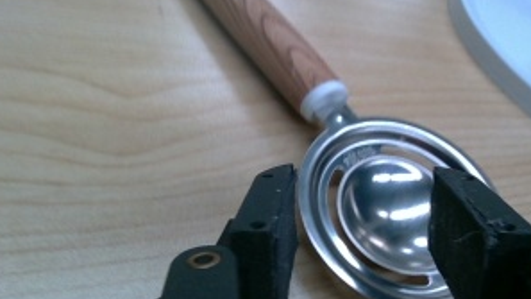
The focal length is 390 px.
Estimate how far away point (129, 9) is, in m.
0.154
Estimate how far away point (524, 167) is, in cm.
18.4
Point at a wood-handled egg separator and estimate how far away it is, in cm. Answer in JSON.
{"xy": [374, 156], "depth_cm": 12.8}
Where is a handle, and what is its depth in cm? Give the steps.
Pixel: (290, 61)
Endpoints: (248, 55), (286, 23)
Size in the image = sqrt((286 - 248)^2 + (55 - 23)^2) = 50 px
Physical size ≈ 1.9 cm
Depth = focal length * physical size / size in the image = 390 * 1.9 / 50 = 14.8 cm
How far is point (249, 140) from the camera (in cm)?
13.7
